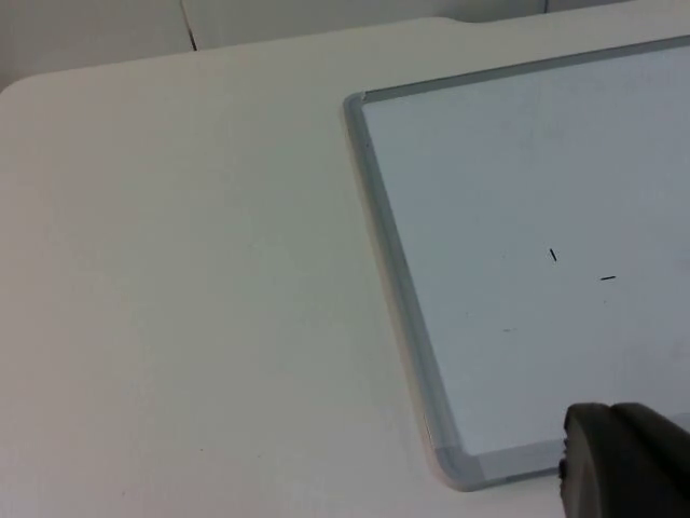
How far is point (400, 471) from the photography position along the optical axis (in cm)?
40.3

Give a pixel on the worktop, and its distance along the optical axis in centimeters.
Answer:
(162, 270), 52.7 centimeters

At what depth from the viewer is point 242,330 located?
482 mm

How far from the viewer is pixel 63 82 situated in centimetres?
71.6

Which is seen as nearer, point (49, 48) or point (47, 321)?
point (47, 321)

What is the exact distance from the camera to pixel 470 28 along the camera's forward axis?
71.7 centimetres

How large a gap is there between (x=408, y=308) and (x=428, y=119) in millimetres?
221

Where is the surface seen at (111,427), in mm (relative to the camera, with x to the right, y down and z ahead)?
(-157, 103, 439)

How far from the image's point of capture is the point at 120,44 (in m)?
0.718

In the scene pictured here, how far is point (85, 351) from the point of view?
481 mm

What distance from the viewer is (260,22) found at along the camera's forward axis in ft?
2.359

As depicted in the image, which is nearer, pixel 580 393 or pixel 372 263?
pixel 580 393

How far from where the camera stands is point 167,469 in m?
0.417

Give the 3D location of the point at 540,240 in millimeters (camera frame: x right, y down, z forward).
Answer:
(148, -24, 512)

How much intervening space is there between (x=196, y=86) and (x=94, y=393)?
1.183 ft

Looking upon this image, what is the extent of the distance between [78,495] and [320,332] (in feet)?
0.607

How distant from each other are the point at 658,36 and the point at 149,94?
0.522m

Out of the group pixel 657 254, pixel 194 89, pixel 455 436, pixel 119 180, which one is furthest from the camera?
pixel 194 89
